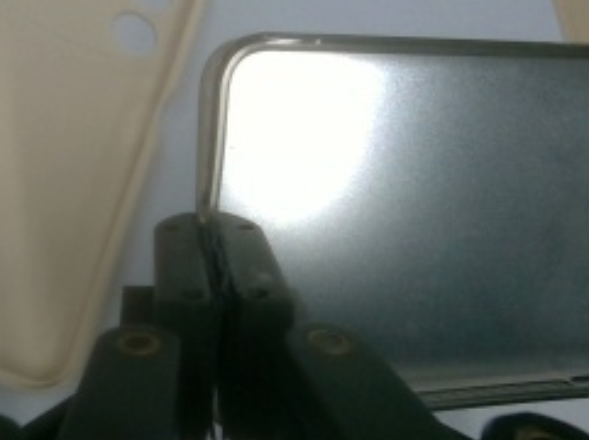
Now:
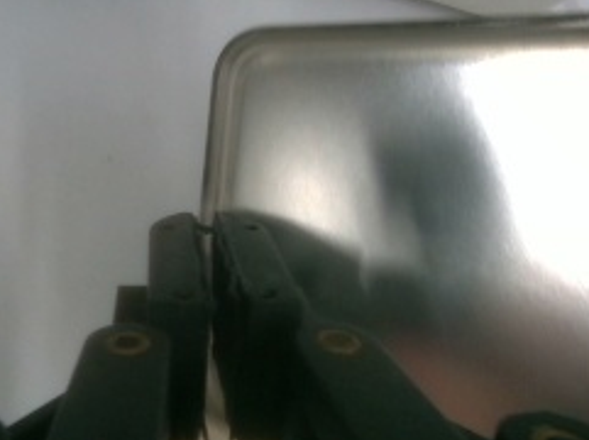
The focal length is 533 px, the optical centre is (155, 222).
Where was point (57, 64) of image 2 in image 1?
out of view
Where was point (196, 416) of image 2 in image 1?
on the gripper
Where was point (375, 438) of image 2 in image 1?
on the gripper
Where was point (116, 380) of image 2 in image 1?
on the gripper
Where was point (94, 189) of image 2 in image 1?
out of view
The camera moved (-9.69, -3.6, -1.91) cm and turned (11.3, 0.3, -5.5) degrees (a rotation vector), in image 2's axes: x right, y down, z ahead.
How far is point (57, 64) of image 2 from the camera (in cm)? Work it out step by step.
Same point in image 1: out of view, so can't triangulate
Depth by eye ≈ 19.9 cm
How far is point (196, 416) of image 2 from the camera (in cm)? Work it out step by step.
Same point in image 1: it moves with the camera, so can't triangulate
Depth by eye ≈ 7.5 cm
